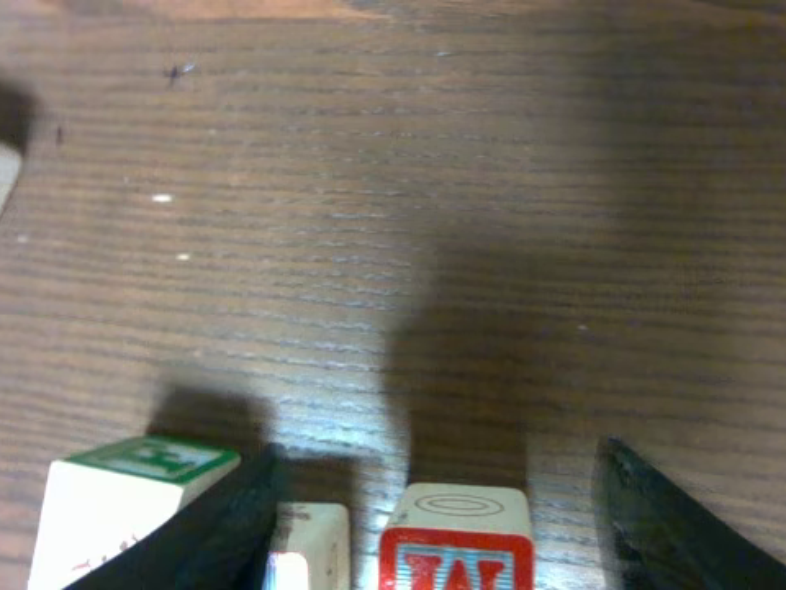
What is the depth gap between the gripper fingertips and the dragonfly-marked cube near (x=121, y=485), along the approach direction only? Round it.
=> I'd say 1 cm.
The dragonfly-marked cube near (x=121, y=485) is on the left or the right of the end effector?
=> Should be left.
